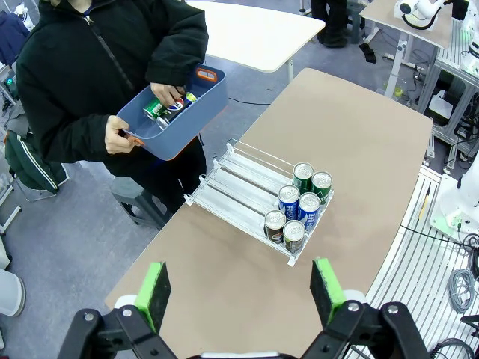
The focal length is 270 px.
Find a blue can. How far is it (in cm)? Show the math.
Position in the image: (308, 206)
Endpoints: (298, 212), (319, 212)
Span in the image = 319 - 298 = 21 px
Physical span ≈ 5.0 cm
Distance = focal length × physical span / span in the image = 270 × 5.0 / 21 = 64.3 cm
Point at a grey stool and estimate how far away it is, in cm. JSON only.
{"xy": [130, 194], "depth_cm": 146.6}
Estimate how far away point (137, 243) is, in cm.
176.3
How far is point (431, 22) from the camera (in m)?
1.113
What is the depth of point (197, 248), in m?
0.751
